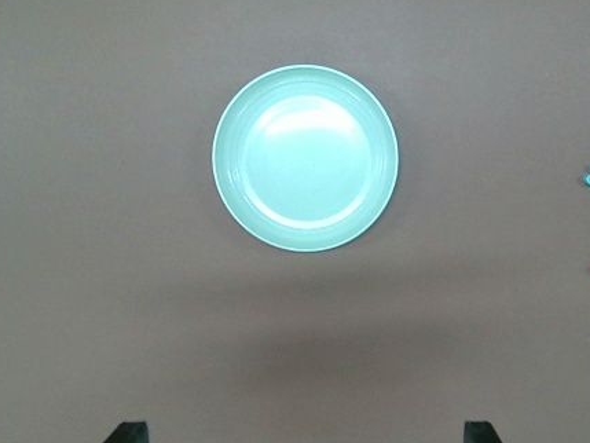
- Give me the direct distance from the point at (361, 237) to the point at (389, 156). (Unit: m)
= 0.098
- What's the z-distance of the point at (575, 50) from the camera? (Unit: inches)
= 21.9
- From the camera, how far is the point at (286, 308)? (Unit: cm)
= 61.7
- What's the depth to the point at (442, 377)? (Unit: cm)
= 61.3
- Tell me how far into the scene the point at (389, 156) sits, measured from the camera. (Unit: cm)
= 56.6
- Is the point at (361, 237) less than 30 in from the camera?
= yep
